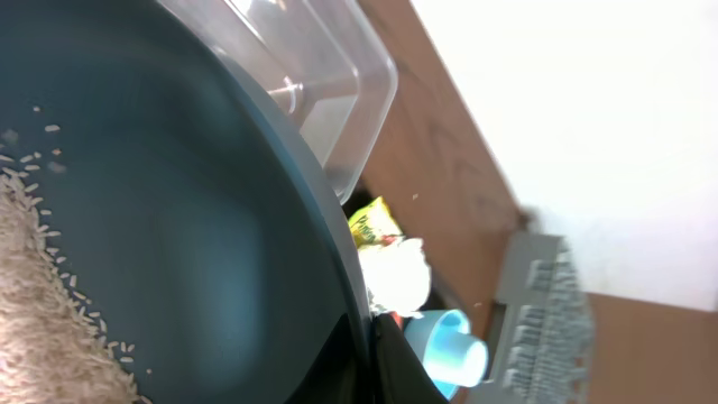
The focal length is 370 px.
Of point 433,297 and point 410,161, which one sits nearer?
point 410,161

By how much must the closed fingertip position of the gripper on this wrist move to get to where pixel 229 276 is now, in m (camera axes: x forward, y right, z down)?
(0.024, -0.042, -0.010)

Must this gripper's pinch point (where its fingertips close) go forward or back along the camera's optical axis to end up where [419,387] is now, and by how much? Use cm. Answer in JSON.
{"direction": "back", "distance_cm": 3.7}

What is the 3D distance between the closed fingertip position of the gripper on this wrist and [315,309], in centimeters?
1.8

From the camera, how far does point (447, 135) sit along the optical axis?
0.559 m

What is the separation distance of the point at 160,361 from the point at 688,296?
118.9 cm

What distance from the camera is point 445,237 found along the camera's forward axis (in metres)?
0.566

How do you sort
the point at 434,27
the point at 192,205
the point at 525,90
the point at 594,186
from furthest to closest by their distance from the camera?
1. the point at 594,186
2. the point at 525,90
3. the point at 434,27
4. the point at 192,205

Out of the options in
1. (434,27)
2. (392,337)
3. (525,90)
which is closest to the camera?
(392,337)

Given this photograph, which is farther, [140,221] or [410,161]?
[410,161]

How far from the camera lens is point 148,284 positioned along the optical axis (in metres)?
0.128

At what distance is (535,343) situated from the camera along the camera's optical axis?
675mm

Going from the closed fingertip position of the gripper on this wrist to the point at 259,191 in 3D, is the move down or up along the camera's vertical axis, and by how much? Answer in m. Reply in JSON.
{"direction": "up", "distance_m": 0.037}

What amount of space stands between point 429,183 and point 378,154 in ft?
0.402

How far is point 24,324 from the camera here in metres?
0.131

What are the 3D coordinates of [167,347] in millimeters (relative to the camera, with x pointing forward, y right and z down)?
(132, -71, 53)

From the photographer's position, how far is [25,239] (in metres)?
0.126

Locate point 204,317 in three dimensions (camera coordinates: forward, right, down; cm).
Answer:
(12.6, -5.4, 3.9)

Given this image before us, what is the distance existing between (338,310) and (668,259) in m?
0.950

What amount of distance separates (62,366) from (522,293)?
0.728 m

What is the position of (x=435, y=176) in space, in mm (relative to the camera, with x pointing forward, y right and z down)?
(536, 110, -40)

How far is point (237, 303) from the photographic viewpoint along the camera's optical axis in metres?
0.121

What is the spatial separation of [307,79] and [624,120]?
1.498 ft

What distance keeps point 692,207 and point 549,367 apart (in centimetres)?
39.0

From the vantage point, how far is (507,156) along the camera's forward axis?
674mm

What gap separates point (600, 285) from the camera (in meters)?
1.016
